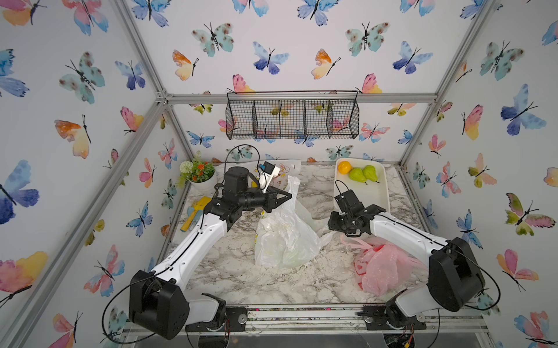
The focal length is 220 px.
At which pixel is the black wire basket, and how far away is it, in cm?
(318, 114), 99.9 cm
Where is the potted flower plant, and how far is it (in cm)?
(199, 173), 98.5 cm
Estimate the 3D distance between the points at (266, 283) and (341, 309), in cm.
28.9
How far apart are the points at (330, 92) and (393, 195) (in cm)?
58.5
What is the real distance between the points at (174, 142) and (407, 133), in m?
1.18
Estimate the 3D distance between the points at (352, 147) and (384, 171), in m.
0.21
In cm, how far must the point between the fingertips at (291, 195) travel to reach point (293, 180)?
6.4
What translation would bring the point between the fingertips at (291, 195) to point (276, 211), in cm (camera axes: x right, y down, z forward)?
-5.0, 5.9, 2.7
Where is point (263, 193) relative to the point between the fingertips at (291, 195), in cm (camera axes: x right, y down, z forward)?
-8.7, -0.8, -6.4
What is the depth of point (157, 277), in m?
0.42
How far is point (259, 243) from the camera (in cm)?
86.3
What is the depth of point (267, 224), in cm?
89.2
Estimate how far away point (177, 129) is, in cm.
105.8
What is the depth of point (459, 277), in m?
0.44
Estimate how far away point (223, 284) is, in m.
0.84
